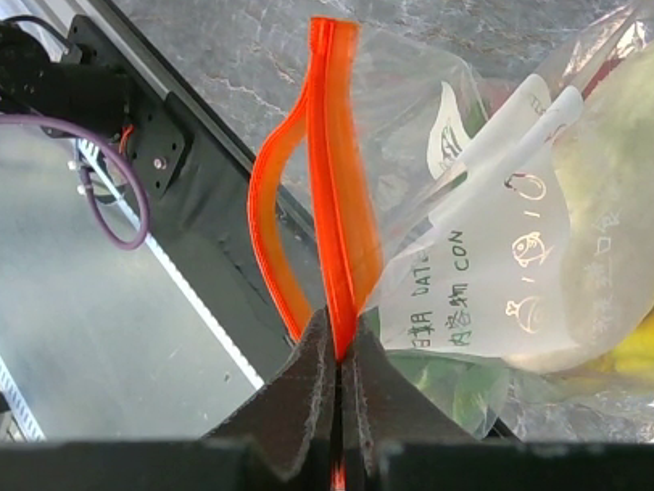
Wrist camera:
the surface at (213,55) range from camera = 49.1 cm.
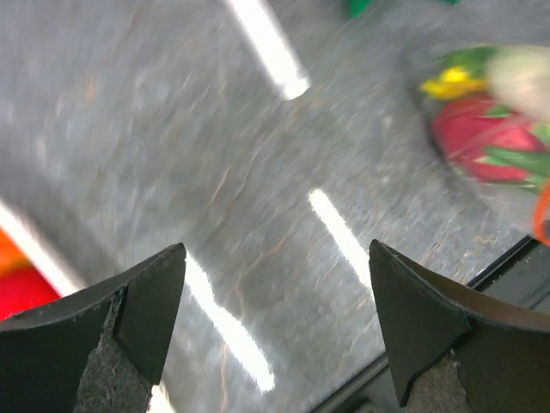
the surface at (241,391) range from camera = 37.8 cm.
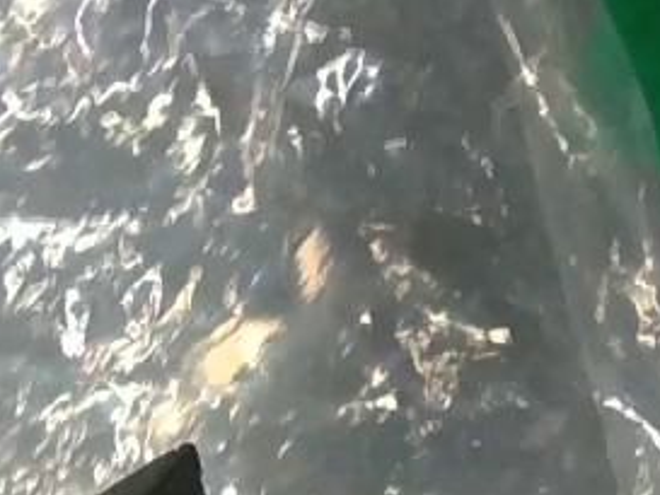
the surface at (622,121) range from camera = 16.4 cm.
